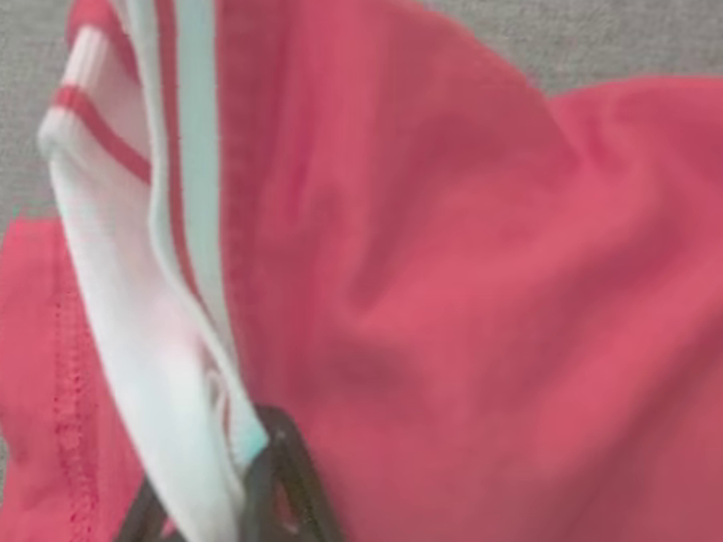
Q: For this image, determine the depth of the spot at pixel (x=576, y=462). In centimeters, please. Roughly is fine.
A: The spot at pixel (x=576, y=462) sits about 12 cm away.
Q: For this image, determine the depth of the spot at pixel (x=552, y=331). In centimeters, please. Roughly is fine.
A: The spot at pixel (x=552, y=331) sits about 12 cm away.
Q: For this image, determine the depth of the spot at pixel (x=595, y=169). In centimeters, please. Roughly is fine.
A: The spot at pixel (x=595, y=169) sits about 14 cm away.
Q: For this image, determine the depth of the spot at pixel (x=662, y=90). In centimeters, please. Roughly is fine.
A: The spot at pixel (x=662, y=90) sits about 14 cm away.
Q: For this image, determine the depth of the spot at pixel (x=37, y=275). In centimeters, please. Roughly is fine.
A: The spot at pixel (x=37, y=275) sits about 16 cm away.
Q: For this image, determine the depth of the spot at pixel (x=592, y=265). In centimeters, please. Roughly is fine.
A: The spot at pixel (x=592, y=265) sits about 13 cm away.
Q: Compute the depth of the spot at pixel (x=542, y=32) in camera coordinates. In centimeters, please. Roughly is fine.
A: The camera is 17 cm from the spot at pixel (x=542, y=32).
